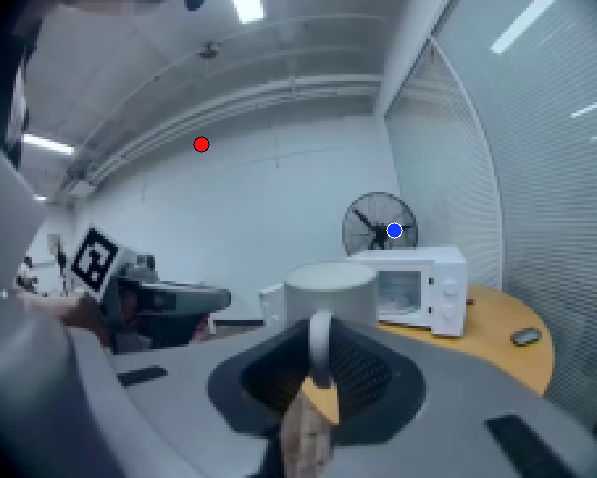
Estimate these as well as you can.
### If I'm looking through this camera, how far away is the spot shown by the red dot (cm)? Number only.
218

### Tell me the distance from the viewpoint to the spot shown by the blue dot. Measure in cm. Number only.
132

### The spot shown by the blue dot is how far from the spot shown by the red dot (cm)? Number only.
282

